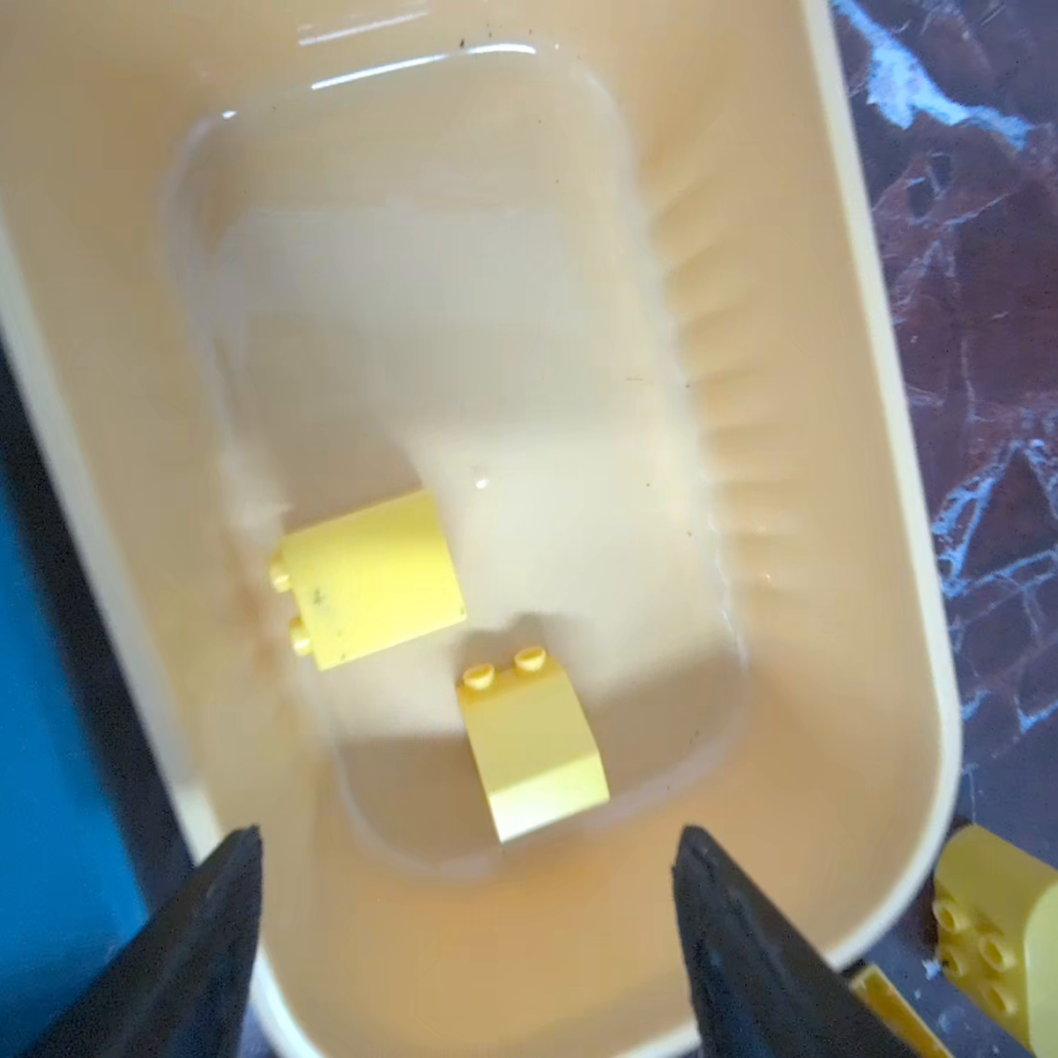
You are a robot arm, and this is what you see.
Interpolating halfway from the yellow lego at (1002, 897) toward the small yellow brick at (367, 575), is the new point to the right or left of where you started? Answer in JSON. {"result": "left"}
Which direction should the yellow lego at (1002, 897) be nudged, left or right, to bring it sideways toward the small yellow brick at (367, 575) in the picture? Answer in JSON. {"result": "left"}
